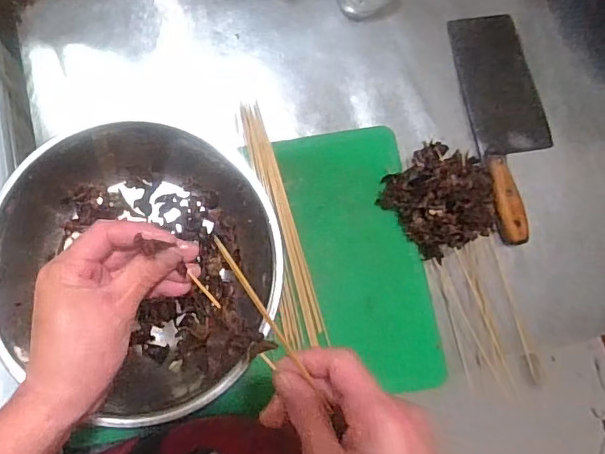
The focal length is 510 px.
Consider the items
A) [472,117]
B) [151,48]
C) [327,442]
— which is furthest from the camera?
[472,117]

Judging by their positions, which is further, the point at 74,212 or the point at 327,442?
the point at 74,212

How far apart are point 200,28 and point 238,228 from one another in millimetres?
287

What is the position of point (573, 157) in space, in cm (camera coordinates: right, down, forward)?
(35.3, -10.1, 76.0)

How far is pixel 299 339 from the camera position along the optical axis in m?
0.646

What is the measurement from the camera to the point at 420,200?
2.179 ft

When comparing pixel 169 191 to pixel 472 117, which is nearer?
pixel 169 191

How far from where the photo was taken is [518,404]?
1.687 meters

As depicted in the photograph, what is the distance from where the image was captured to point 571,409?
1.673m

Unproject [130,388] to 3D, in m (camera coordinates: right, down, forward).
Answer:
(-0.203, 0.185, 0.596)

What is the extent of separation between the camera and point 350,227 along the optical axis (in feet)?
2.235

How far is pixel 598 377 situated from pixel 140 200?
149.2 cm

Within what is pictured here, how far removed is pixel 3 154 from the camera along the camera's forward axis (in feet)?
1.839

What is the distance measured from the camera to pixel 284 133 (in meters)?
0.667

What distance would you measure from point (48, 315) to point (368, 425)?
211 millimetres

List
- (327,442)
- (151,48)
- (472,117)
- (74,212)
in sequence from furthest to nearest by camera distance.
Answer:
1. (472,117)
2. (151,48)
3. (74,212)
4. (327,442)

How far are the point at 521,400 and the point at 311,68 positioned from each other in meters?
1.356

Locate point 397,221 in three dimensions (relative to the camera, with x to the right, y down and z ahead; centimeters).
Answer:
(11.2, -1.1, 67.7)

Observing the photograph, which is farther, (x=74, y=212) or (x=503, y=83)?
(x=503, y=83)

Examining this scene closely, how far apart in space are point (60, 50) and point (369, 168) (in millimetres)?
448

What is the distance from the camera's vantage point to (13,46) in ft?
2.115

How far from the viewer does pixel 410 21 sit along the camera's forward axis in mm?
722

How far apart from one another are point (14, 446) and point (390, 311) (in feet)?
1.535
